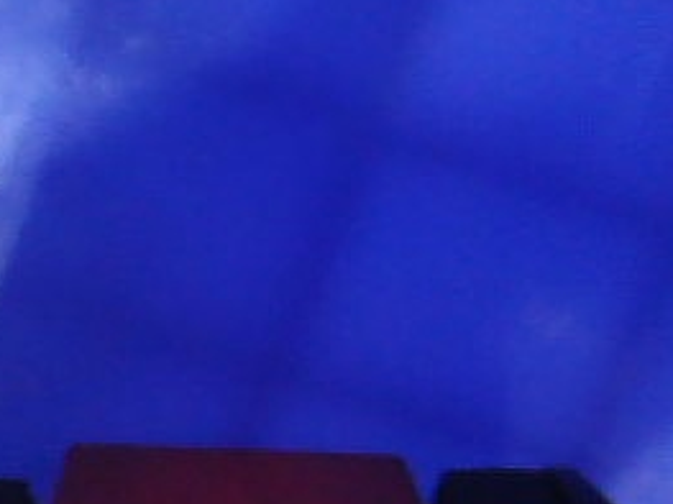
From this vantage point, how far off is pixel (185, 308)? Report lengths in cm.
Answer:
13.5 centimeters
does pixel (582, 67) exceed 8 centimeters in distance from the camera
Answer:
Yes
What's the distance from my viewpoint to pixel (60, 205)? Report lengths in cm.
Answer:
13.0 centimeters
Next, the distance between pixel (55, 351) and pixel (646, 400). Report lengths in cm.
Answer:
6.7 centimeters
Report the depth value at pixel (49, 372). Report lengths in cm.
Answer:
13.4 centimeters
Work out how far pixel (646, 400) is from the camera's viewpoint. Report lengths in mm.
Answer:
148 millimeters
